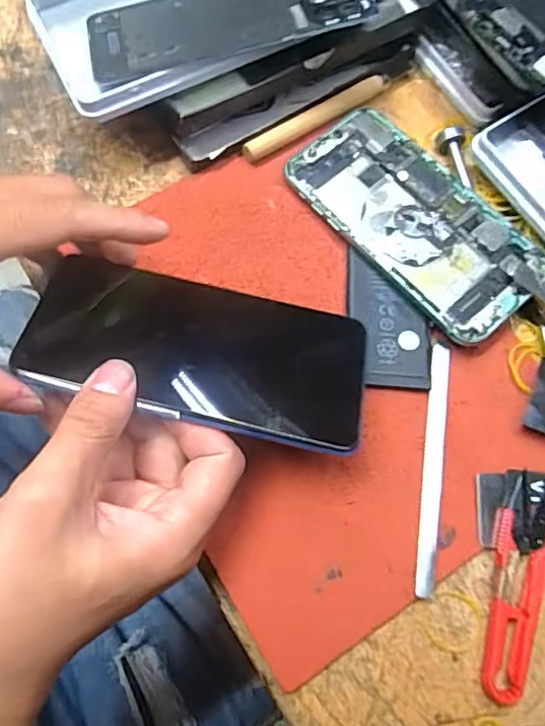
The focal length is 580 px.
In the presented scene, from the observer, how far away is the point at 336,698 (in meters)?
0.277

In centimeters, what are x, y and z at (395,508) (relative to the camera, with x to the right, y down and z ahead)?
(6.0, 7.1, 29.7)

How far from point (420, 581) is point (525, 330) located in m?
0.149

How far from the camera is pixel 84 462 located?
0.219m

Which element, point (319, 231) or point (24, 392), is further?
point (319, 231)

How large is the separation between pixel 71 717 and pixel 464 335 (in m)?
0.349

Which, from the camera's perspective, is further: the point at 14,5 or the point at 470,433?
the point at 14,5

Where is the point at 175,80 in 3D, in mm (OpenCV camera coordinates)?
(-53, -153, 299)

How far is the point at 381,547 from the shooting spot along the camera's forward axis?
0.290 meters

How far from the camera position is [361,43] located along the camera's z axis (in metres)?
0.335

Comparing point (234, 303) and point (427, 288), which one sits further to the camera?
point (427, 288)

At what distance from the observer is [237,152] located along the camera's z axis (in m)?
0.337

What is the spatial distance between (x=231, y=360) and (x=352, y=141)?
16.3 centimetres

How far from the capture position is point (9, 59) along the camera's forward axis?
0.348 m

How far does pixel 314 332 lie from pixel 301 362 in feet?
0.054

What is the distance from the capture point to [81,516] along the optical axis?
0.698 feet

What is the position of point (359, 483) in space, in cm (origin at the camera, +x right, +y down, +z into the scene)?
(4.3, 5.9, 29.8)

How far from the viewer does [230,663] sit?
0.453 meters

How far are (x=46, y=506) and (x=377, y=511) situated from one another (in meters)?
0.161

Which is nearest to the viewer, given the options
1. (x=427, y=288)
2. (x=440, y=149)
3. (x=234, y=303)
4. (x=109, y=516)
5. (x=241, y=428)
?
(x=109, y=516)

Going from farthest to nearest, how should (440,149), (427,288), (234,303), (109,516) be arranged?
(440,149)
(427,288)
(234,303)
(109,516)

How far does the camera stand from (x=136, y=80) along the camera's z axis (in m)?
0.291
